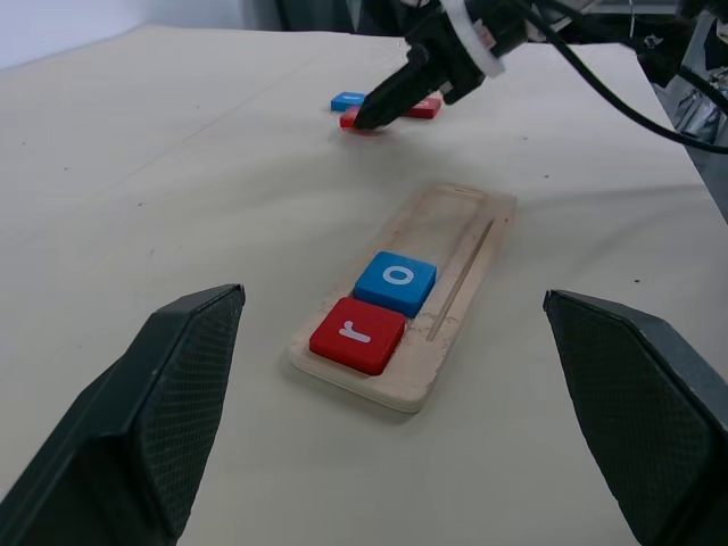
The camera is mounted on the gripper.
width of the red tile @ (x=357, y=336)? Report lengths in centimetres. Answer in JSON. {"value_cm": 3.4}
